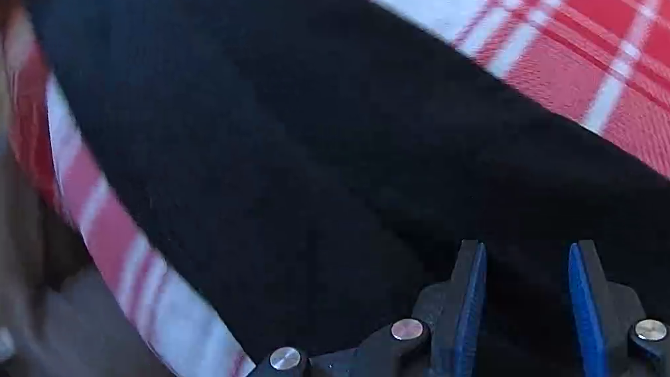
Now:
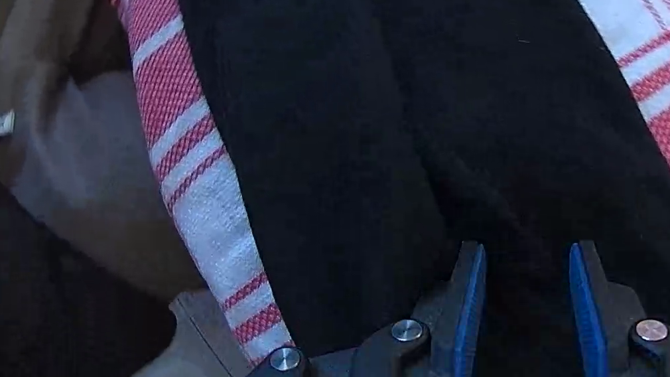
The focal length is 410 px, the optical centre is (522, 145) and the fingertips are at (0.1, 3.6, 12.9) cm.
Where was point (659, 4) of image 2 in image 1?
out of view
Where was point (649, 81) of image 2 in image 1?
[489, 46]
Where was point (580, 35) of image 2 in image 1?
[412, 39]
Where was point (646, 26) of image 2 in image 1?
[469, 4]
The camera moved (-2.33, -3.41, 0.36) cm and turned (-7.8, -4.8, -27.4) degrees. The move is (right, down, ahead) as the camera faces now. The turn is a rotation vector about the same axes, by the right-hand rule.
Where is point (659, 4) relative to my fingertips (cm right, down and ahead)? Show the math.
Match in image 1: out of view, so can't triangulate
Depth by eye: about 15.8 cm
Right of the camera: about 5.7 cm
Down from the camera: about -5.9 cm
Offset = (right, down, depth) - fingertips = (5.7, -5.9, 15.8) - (0.1, 3.6, 12.9) = (5.6, -9.5, 2.9) cm
Between the fingers? no
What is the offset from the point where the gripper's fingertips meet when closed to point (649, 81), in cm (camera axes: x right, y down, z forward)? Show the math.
Match in image 1: (489, 46)
Lens distortion: small
Without the rotation = (489, 46) rotated by (7.8, 4.8, 27.4) degrees = (586, -10)
Shift in y = -10 - 81 = -91 px
Pixels from centre = -10 - 145 = -155 px
Depth = (focal length * move down - pixels from centre * move ahead) / shift = (410 * (-3.41) - (-155) * 0.36) / (-91) = (-1398.1 - (-55.8)) / (-91) = -1342.3 / (-91) = 14.8 cm
Right of the camera: about 4.7 cm
Down from the camera: about -2.4 cm
Offset = (right, down, depth) - fingertips = (4.7, -2.4, 14.8) - (0.1, 3.6, 12.9) = (4.6, -6.0, 1.9) cm
Between the fingers? no
